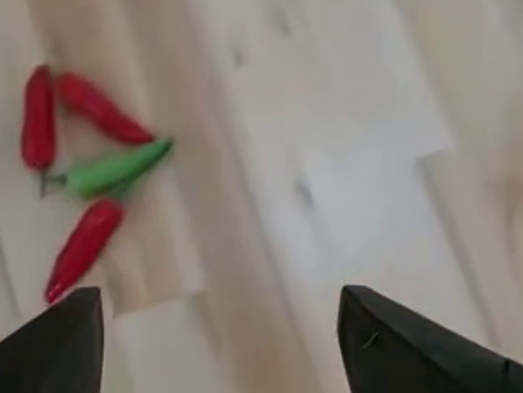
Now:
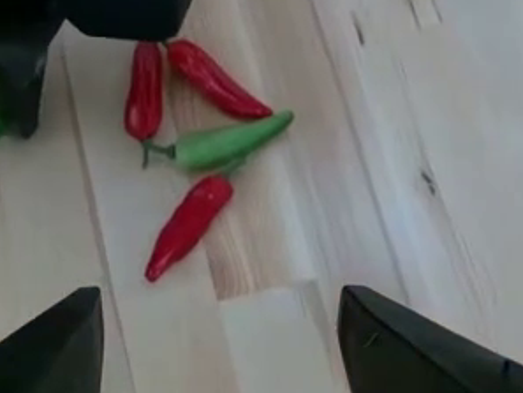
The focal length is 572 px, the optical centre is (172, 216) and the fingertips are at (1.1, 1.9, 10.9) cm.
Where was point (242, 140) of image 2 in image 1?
[128, 165]
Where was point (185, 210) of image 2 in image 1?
[80, 234]
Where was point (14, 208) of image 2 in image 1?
out of view
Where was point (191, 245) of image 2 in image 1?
[87, 266]
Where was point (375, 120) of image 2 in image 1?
[253, 137]
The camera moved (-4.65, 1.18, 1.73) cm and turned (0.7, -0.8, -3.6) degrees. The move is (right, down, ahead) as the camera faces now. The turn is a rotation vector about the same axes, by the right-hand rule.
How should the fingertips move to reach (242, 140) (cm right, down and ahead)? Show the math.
Match in image 1: (128, 165)
Lens distortion: small
Corrected for the turn = (128, 165) rotated by (-0.7, 0.8, 3.6) degrees = (139, 170)
Shift in x = 139 − 242 = -103 px
Pixels from centre = 139 − 172 = -33 px
Depth = (focal length × move right − pixels from centre × move ahead) ÷ shift = (572 × (-4.65) − (-33) × 1.73) ÷ (-103) = (-2659.8 − (-57.09)) ÷ (-103) = -2602.71 ÷ (-103) = 25.3 cm
Right of the camera = (x − centre x) × depth ÷ focal length = (242 − 172) × 25.3 ÷ 572 = 3.1 cm
Down from the camera = (y − centre y) × depth ÷ focal length = (140 − 216) × 25.3 ÷ 572 = -3.4 cm
Offset = (right, down, depth) − fingertips = (3.1, -3.4, 25.3) − (1.1, 1.9, 10.9) = (2.0, -5.3, 14.4) cm
If I closed now, would that point be between the fingertips? no
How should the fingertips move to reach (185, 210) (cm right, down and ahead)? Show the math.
Match in image 1: (80, 234)
Lens distortion: small
Corrected for the turn = (80, 234) rotated by (-0.7, 0.8, 3.6) degrees = (87, 235)
Shift in x = 87 − 185 = -98 px
Pixels from centre = 87 − 172 = -85 px
Depth = (focal length × move right − pixels from centre × move ahead) ÷ shift = (572 × (-4.65) − (-85) × 1.73) ÷ (-98) = (-2659.8 − (-147.05)) ÷ (-98) = -2512.75 ÷ (-98) = 25.6 cm
Right of the camera = (x − centre x) × depth ÷ focal length = (185 − 172) × 25.6 ÷ 572 = 0.6 cm
Down from the camera = (y − centre y) × depth ÷ focal length = (210 − 216) × 25.6 ÷ 572 = -0.3 cm
Offset = (right, down, depth) − fingertips = (0.6, -0.3, 25.6) − (1.1, 1.9, 10.9) = (-0.5, -2.2, 14.7) cm
If I closed now, would that point be between the fingertips? no
